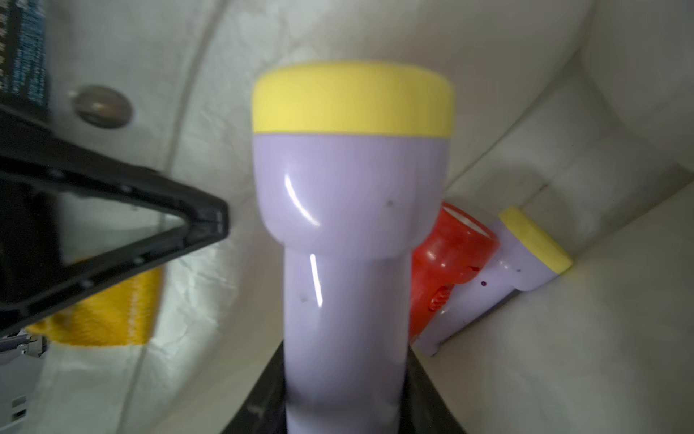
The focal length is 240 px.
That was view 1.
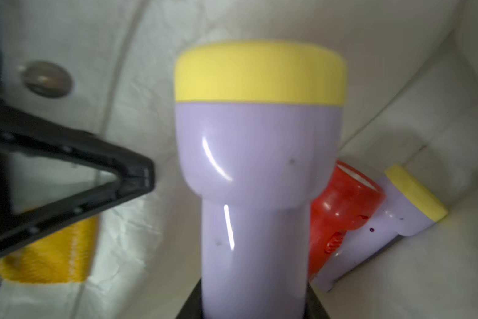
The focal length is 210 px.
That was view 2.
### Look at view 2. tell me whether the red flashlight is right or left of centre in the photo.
right

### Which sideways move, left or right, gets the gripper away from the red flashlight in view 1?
left

